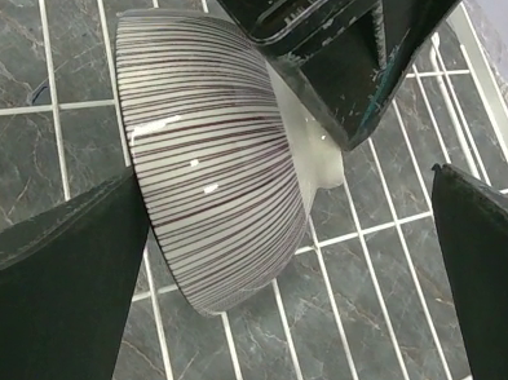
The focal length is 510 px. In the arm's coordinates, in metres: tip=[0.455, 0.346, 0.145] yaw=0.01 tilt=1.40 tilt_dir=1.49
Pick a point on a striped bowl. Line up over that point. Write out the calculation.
Striped bowl: pixel (226, 191)
Where the gripper would land: (290, 178)
Offset right in the image ≈ -0.022 m
Offset up in the image ≈ -0.009 m
Image right, in the arm's axes = (cos(yaw), sin(yaw)) = (cos(0.01), sin(0.01)) = (1.000, 0.010)
Image up, in the arm's axes = (-sin(yaw), cos(yaw)) = (-0.010, 1.000)
Move = offset right · image right + offset up · image up = -0.022 · (1.000, 0.010) + (-0.009) · (-0.010, 1.000) = (-0.022, -0.009) m
New position = tip + move = (0.455, 0.346) + (-0.022, -0.009) = (0.433, 0.337) m
Length of the move = √((-0.022)² + (-0.009)²) = 0.024 m
Lined up already (within 0.02 m)? 0.024 ≥ 0.02, so no
